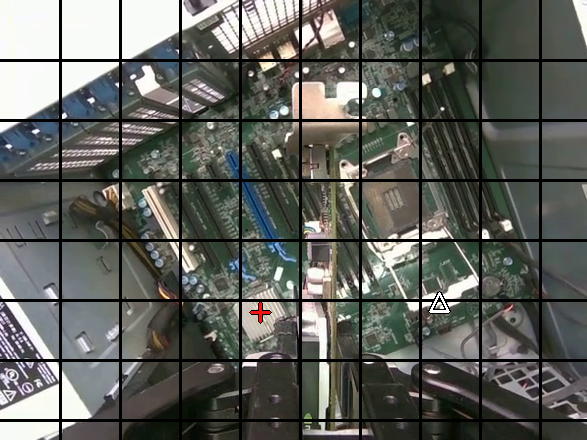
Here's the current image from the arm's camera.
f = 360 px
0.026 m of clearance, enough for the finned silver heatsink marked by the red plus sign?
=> no
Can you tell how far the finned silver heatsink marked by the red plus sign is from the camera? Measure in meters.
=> 0.347 m.
